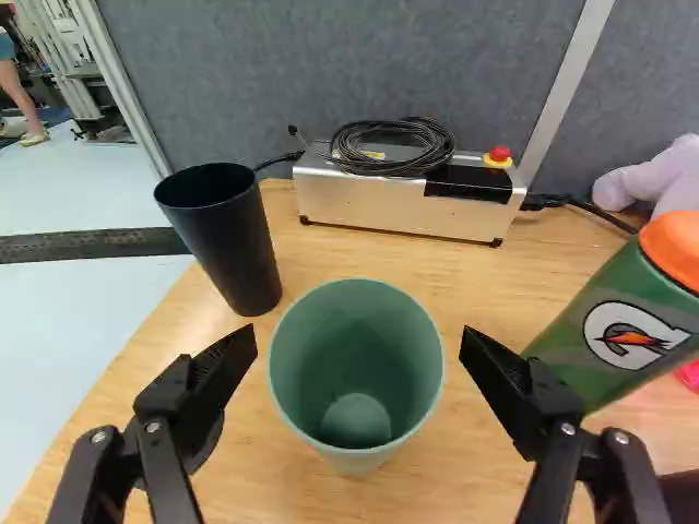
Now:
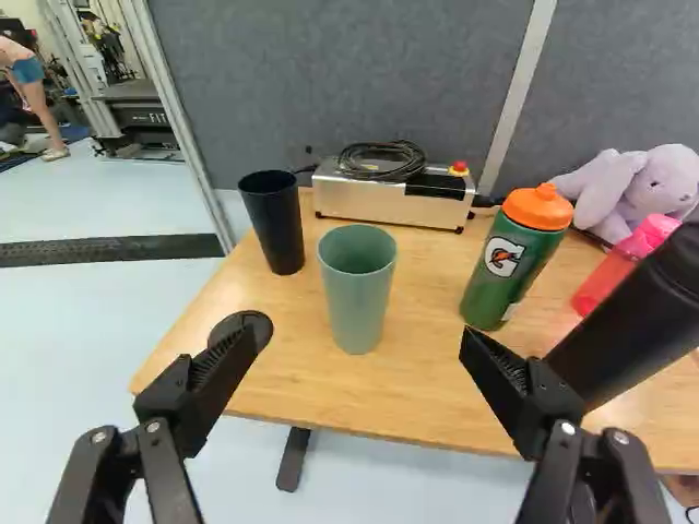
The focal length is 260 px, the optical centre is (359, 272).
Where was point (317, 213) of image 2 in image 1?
[302, 218]
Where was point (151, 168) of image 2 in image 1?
[132, 153]
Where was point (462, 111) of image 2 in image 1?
[501, 77]
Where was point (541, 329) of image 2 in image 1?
[634, 412]
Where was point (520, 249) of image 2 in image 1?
[680, 336]
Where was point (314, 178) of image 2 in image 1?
[295, 171]
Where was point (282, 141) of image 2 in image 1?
[258, 119]
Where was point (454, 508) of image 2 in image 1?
out of view
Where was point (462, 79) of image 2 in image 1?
[505, 29]
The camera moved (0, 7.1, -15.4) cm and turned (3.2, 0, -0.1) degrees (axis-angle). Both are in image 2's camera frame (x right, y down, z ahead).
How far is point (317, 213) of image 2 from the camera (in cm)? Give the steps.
Match in image 1: (302, 218)
Lens distortion: small
With the camera's turn undone = (302, 218) rotated by (-3.2, 0, 0.1) degrees = (303, 233)
Shift in y = 233 − 213 = 20 px
Pixels from centre = 233 − 272 = -39 px
Depth = (focal length × move down − pixels from centre × move ahead) / shift = (260 × 7.1 − (-39) × (-15.4)) / 20 = (1846 − 600.6) / 20 = 1245.4 / 20 = 62.3 cm
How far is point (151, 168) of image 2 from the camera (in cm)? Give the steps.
Match in image 1: (132, 153)
Lens distortion: small
With the camera's turn undone = (132, 153) rotated by (-3.2, 0, 0.1) degrees = (138, 170)
Shift in x = 138 − 151 = -13 px
Pixels from centre = 138 − 359 = -221 px
Depth = (focal length × move right − pixels from centre × move ahead) / shift = (260 × 0 − (-221) × (-15.4)) / (-13) = (0 − 3403.4) / (-13) = -3403.4 / (-13) = 261.8 cm
